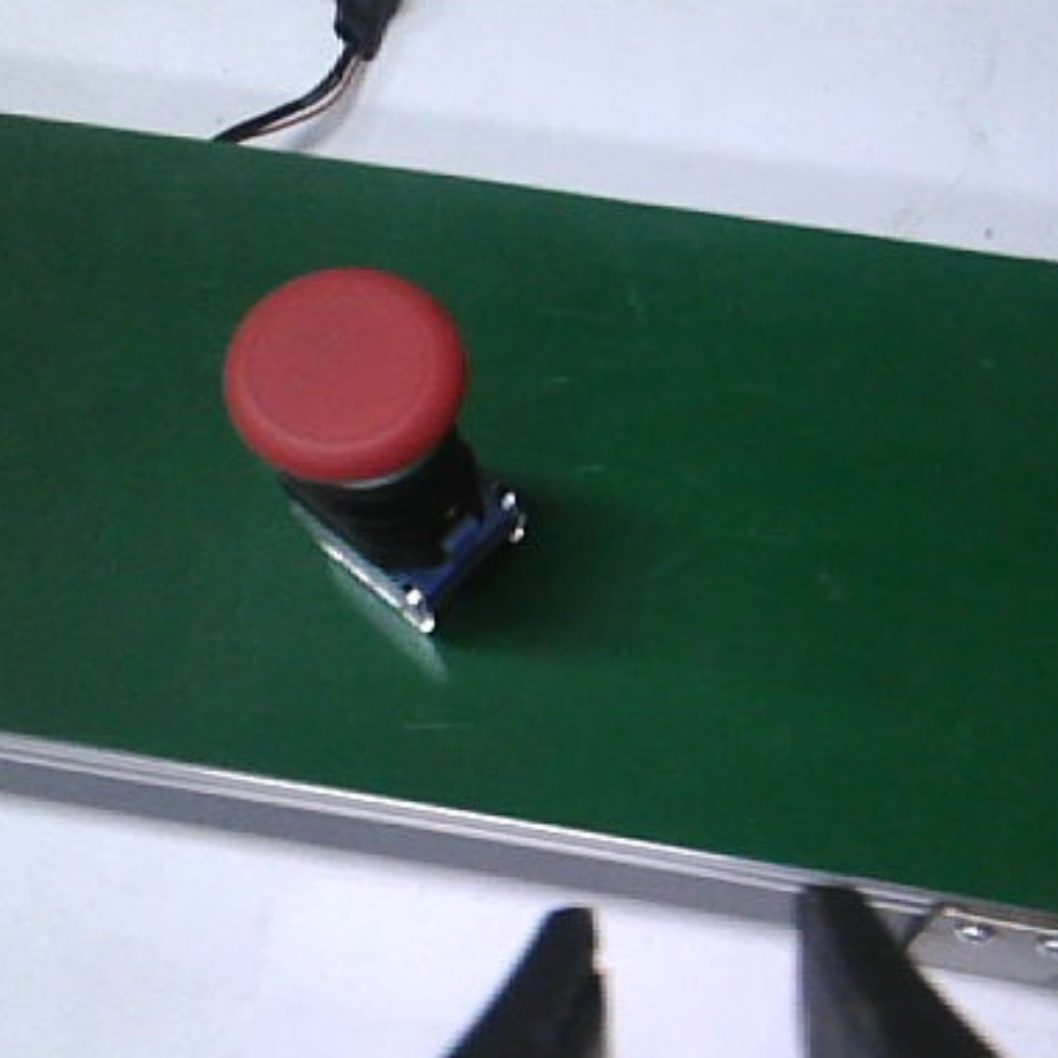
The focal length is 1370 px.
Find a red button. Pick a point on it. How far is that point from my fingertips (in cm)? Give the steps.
Where the fingertips would meet: at (725, 1006), depth ≈ 11.7 cm
Red button: at (343, 371), depth ≈ 20.6 cm
Ahead = object depth - fingertip depth = 20.6 - 11.7 = 8.9 cm
Right of the fingertips ≈ -5.5 cm
Down from the fingertips ≈ -7.1 cm
Total distance = √(ahead² + right² + down²) = √(8.9² + (-5.5)² + (-7.1)²) = 12.6 cm
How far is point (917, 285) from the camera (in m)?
0.31
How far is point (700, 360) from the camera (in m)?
0.30
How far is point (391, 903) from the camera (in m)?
0.33
